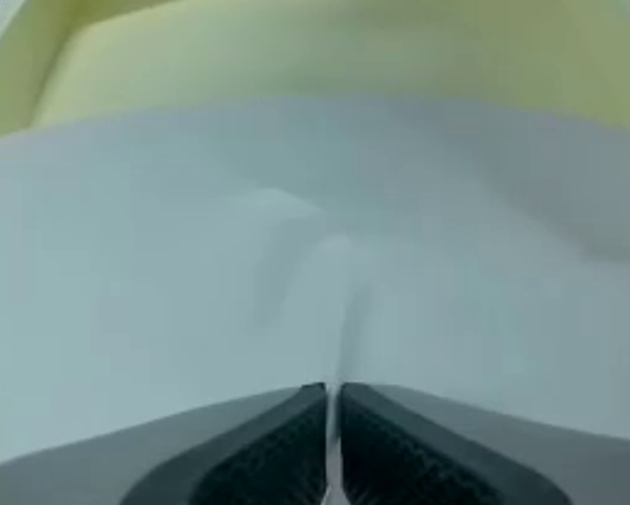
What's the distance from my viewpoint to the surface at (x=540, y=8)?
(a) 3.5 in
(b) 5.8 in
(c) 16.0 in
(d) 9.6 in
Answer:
b
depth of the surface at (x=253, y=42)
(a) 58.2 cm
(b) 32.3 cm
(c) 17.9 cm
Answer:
c
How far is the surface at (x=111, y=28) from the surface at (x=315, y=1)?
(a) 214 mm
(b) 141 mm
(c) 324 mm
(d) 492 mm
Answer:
b
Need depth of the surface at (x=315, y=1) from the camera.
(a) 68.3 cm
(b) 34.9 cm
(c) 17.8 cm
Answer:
c
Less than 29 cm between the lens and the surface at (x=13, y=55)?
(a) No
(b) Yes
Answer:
b
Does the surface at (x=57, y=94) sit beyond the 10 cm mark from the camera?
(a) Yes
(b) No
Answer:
a
